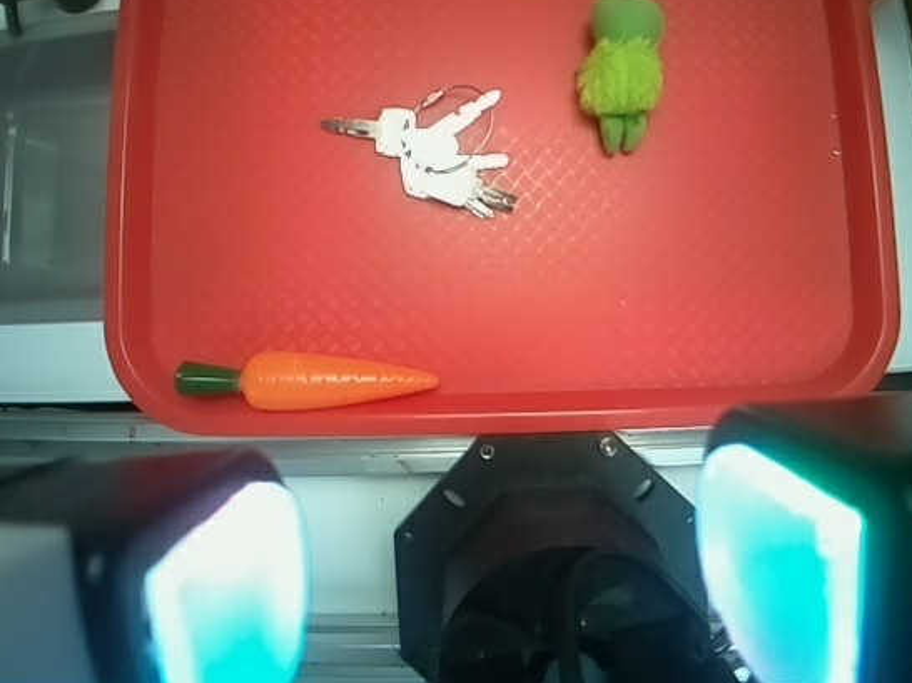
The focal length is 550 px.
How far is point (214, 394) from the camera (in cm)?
27.7
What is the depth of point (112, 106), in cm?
28.4
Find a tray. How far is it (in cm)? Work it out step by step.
Pixel: (668, 284)
Endpoints: (111, 160), (886, 160)
Size in pixels = 886 - 111 = 775 px
Real size ≈ 41.5 cm
Depth = focal length × real size / size in pixels = 550 × 41.5 / 775 = 29.5 cm
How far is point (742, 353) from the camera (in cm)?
29.0
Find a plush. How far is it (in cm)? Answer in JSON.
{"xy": [620, 70], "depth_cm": 26.6}
